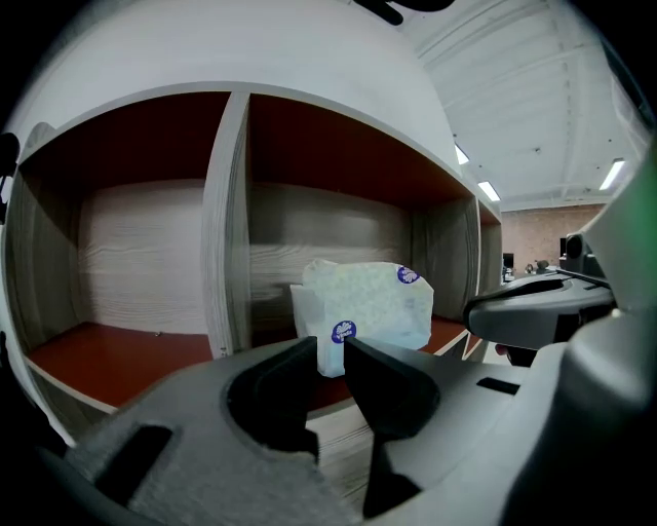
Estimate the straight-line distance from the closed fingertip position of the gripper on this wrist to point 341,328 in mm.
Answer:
7

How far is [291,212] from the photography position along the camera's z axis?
19.7cm

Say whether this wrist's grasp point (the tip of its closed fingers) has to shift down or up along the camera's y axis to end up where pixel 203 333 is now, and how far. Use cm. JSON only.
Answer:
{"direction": "down", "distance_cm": 3.7}

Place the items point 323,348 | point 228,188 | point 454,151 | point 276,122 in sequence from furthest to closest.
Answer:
1. point 454,151
2. point 323,348
3. point 276,122
4. point 228,188

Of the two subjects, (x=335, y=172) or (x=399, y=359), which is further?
(x=335, y=172)

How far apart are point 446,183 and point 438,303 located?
198 mm

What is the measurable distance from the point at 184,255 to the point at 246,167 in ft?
0.433

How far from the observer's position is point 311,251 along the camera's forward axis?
0.212 metres

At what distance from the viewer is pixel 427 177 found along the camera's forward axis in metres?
0.152

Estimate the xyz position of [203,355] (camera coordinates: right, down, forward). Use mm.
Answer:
(-129, 96, 121)

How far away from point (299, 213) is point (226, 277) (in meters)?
0.155

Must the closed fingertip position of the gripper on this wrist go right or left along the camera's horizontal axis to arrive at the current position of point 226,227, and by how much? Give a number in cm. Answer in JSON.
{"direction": "left", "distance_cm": 5.7}

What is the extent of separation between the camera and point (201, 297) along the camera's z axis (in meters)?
0.157

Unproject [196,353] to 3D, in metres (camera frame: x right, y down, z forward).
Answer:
(-0.139, 0.096, 0.120)

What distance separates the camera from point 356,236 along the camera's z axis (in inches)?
9.47

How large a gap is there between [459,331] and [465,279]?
80 mm

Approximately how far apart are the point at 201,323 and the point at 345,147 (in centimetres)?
25.2

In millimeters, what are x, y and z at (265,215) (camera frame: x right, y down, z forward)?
(-80, -61, 184)

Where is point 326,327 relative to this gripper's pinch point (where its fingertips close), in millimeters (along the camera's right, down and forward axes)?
(-9, -6, 1)

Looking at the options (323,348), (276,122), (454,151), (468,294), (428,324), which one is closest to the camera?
(276,122)

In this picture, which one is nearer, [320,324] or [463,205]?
[320,324]

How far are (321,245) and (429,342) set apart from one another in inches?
7.57

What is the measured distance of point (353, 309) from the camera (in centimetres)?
12.4

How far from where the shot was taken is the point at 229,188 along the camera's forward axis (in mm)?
64

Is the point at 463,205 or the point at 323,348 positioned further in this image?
the point at 463,205

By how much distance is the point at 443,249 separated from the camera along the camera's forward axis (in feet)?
0.759

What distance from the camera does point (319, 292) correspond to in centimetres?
12.2
